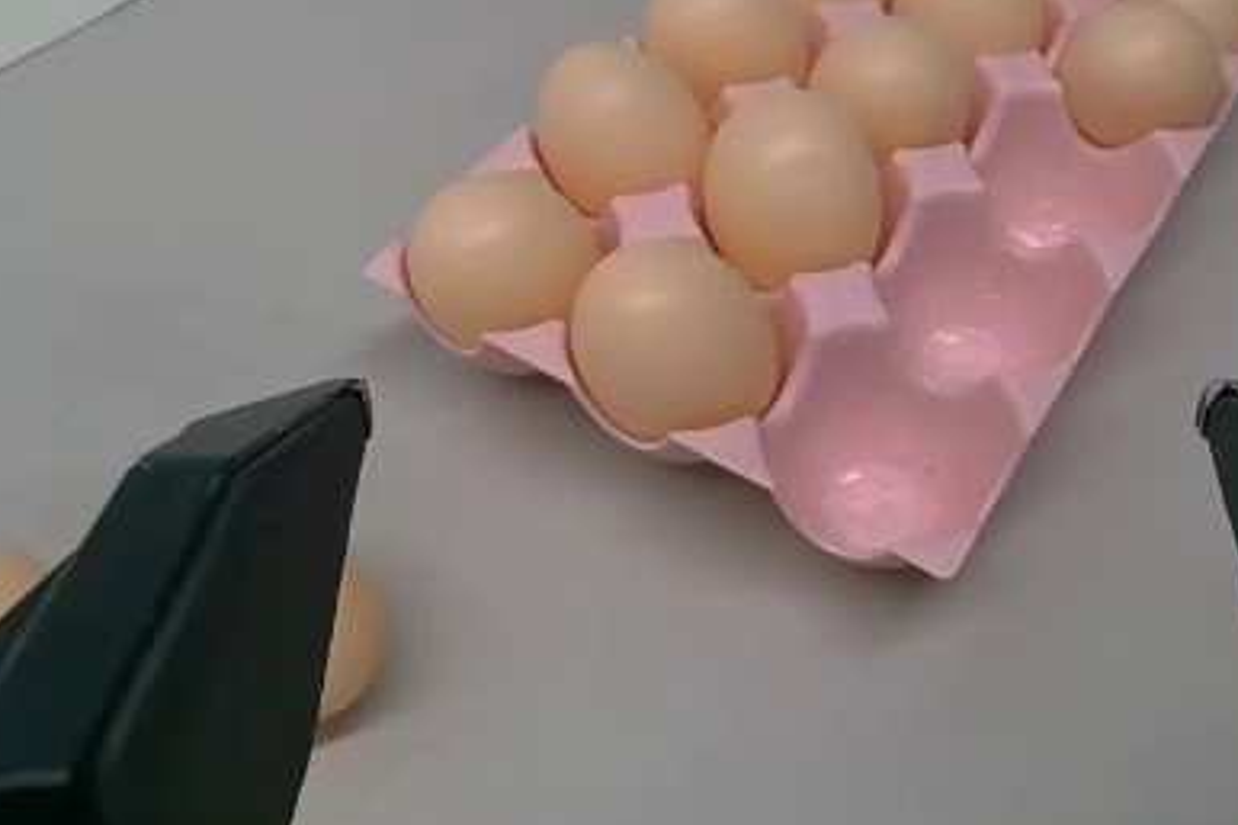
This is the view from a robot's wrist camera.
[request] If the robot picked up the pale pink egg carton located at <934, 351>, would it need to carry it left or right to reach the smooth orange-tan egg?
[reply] left
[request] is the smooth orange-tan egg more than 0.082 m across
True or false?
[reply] false
